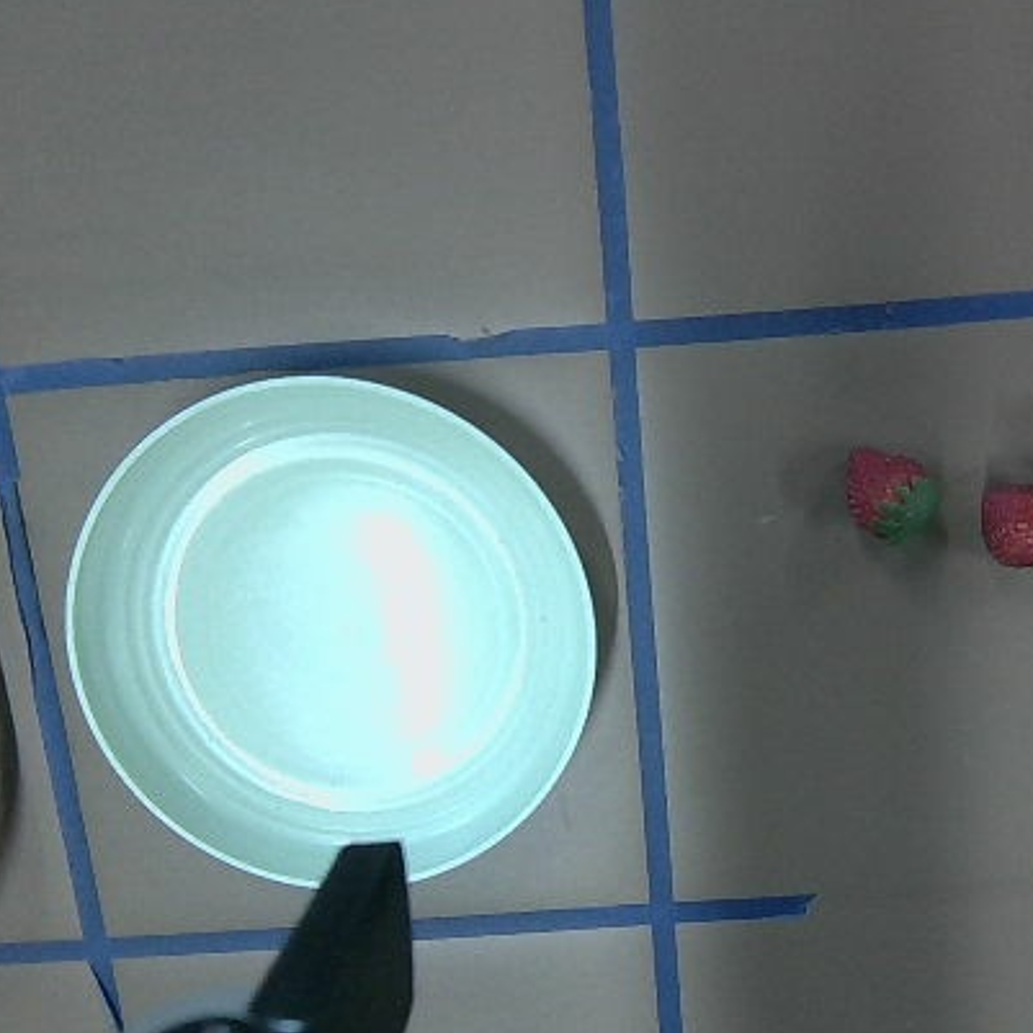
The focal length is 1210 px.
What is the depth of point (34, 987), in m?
0.513
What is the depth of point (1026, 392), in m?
0.455
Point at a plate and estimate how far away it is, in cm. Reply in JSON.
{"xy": [331, 624], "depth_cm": 47.1}
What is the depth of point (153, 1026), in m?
0.517
